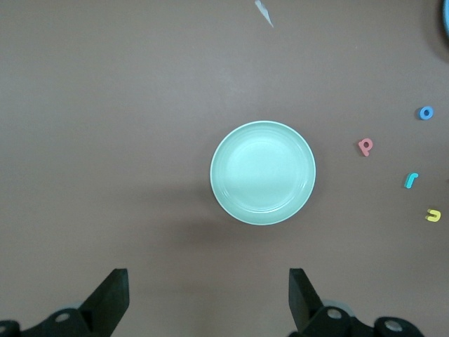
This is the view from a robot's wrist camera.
tell me up or down in the wrist image to point at the blue plate @ x=262, y=166

up

Please say if the blue plate @ x=262, y=166 is on the left or right of the tool.

right

How far ahead along the tool axis is the blue plate @ x=262, y=166 from the TCP?

0.37 meters

